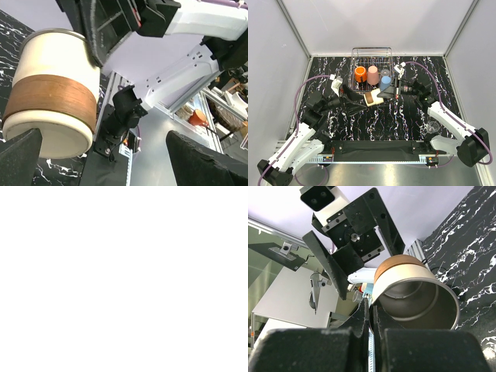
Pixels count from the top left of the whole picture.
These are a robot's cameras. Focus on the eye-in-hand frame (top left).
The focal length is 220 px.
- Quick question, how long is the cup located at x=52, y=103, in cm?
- 10.6 centimeters
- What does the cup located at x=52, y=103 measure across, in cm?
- 6.5 centimeters
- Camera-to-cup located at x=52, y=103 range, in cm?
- 14.4 centimeters
